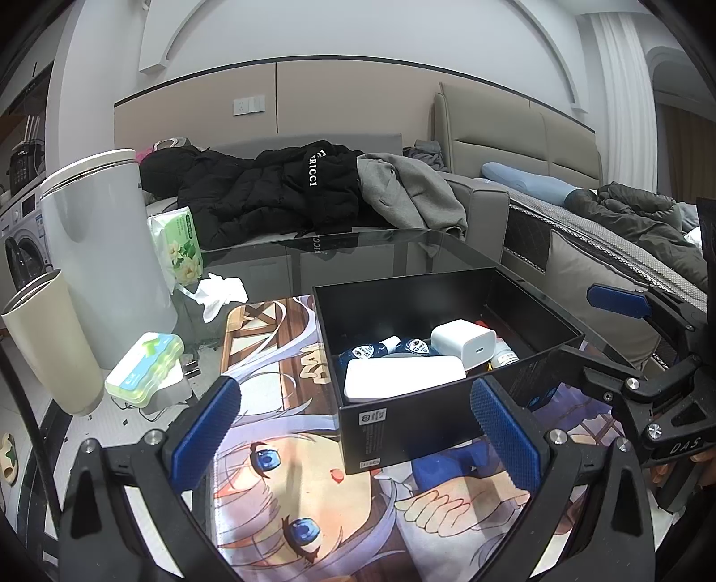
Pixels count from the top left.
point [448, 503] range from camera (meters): 0.125
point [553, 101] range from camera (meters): 1.322
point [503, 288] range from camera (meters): 0.229
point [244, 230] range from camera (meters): 0.762
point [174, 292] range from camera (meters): 0.347
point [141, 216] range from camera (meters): 0.225
